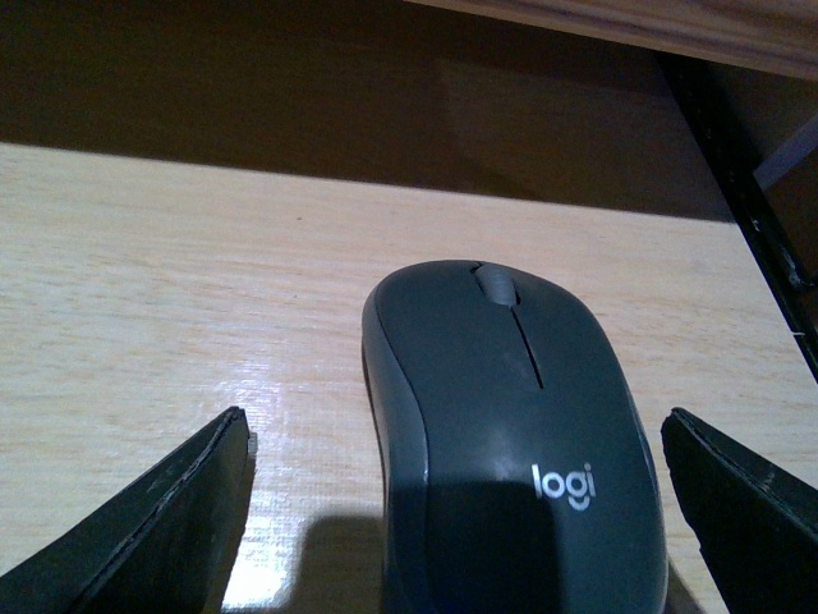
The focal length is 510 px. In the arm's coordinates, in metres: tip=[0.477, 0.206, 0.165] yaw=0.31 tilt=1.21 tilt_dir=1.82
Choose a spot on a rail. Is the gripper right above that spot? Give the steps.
Rail: at (748, 206)
Where the gripper would land: (449, 427)
Gap right in the picture ≈ 0.123 m
Gap up in the picture ≈ 0.109 m
Picture right, in the arm's axes = (cos(yaw), sin(yaw)) = (cos(0.31), sin(0.31)) = (0.952, 0.305)
Picture up, in the arm's axes = (-sin(yaw), cos(yaw)) = (-0.305, 0.952)
Move = gap right · picture right + gap up · picture up = 0.123 · (0.952, 0.305) + 0.109 · (-0.305, 0.952) = (0.084, 0.141) m
Goal = tip + move = (0.477, 0.206) + (0.084, 0.141) = (0.561, 0.347) m
Length of the move = √(0.084² + 0.141²) = 0.164 m
Lined up (within 0.02 m)? 0.164 ≥ 0.02, so no
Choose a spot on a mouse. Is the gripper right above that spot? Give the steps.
Mouse: at (511, 448)
Where the gripper would land: (449, 427)
Gap right in the picture ≈ 0.008 m
Gap up in the picture ≈ -0.008 m
Picture right, in the arm's axes = (cos(yaw), sin(yaw)) = (cos(0.31), sin(0.31)) = (0.952, 0.305)
Picture up, in the arm's axes = (-sin(yaw), cos(yaw)) = (-0.305, 0.952)
Move = gap right · picture right + gap up · picture up = 0.008 · (0.952, 0.305) + (-0.008) · (-0.305, 0.952) = (0.010, -0.005) m
Goal = tip + move = (0.477, 0.206) + (0.010, -0.005) = (0.487, 0.201) m
Length of the move = √(0.010² + (-0.005)²) = 0.011 m
Lined up (within 0.02 m)? 0.011 < 0.02, so yes
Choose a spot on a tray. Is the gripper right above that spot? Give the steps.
Tray: at (155, 256)
Where the gripper would land: (449, 427)
Gap right in the picture ≈ -0.075 m
Gap up in the picture ≈ 0.051 m
Picture right, in the arm's axes = (cos(yaw), sin(yaw)) = (cos(0.31), sin(0.31)) = (0.952, 0.305)
Picture up, in the arm's axes = (-sin(yaw), cos(yaw)) = (-0.305, 0.952)
Move = gap right · picture right + gap up · picture up = -0.075 · (0.952, 0.305) + 0.051 · (-0.305, 0.952) = (-0.087, 0.026) m
Goal = tip + move = (0.477, 0.206) + (-0.087, 0.026) = (0.390, 0.232) m
Length of the move = √((-0.087)² + 0.026²) = 0.091 m
Lined up (within 0.02 m)? 0.091 ≥ 0.02, so no
